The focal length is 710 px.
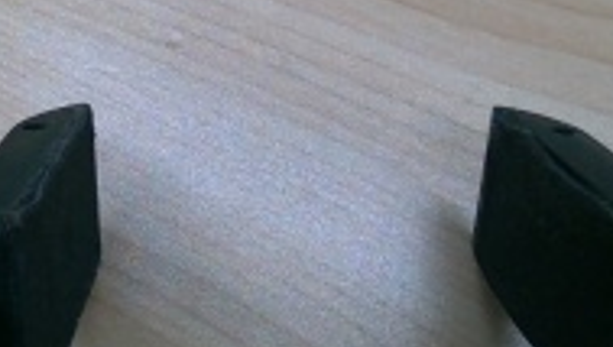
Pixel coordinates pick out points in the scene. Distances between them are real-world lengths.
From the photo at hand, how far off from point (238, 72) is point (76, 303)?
0.05 meters

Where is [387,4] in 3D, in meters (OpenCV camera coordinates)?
(0.015, -0.032, 0.132)

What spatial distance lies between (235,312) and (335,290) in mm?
15

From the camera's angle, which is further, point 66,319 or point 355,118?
point 355,118

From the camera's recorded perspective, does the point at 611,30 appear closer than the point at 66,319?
No

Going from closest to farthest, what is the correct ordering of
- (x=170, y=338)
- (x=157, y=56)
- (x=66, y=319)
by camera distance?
(x=66, y=319)
(x=170, y=338)
(x=157, y=56)

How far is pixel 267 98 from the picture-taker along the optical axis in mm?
121

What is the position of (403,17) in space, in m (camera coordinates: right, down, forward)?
(0.018, -0.029, 0.131)

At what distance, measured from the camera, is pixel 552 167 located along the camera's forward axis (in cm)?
8.2

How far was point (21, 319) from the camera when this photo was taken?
66 mm

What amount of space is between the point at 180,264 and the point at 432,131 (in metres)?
0.05

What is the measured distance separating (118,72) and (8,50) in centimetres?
2.1

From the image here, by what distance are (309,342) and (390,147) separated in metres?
0.04

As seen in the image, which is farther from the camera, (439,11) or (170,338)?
(439,11)

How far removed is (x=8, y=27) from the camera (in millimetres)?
122

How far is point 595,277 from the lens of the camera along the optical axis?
7.5 cm

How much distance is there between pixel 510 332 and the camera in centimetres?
10.8

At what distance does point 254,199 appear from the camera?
113 mm

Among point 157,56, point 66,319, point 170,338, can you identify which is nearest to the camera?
point 66,319

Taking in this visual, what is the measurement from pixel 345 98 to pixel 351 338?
41 millimetres

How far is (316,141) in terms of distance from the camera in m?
0.12

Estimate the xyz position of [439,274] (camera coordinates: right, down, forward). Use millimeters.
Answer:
(20, 15, 111)

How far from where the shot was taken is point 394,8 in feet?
0.43
